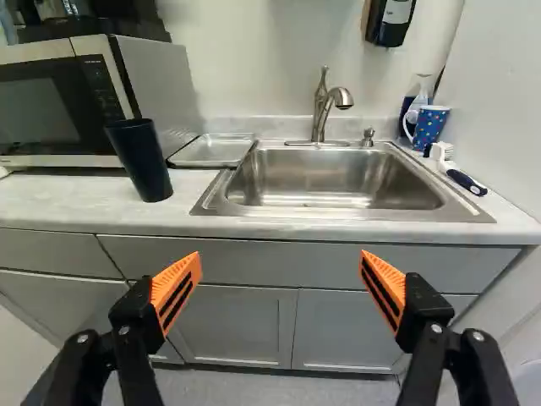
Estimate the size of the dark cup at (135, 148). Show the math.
True span ≈ 18.1 cm
Edge pixels: (127, 120), (151, 201)
Apparent span = √((151 - 127)² + (201 - 120)²) = 84 px
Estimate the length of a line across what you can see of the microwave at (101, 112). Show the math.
True span ≈ 31.8 cm
Edge pixels: (101, 35), (101, 166)
Apparent span = 166 - 35 = 131 px
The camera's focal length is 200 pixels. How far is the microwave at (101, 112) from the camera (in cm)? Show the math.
Depth = focal length · true span / apparent span = 200 · 31.8 / 131 = 48.5 cm
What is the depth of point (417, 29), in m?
0.67
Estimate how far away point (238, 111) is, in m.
0.87
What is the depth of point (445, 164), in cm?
60.0
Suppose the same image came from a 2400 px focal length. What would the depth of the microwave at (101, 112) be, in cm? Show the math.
Depth = focal length · true span / apparent span = 2400 · 31.8 / 131 = 582.6 cm
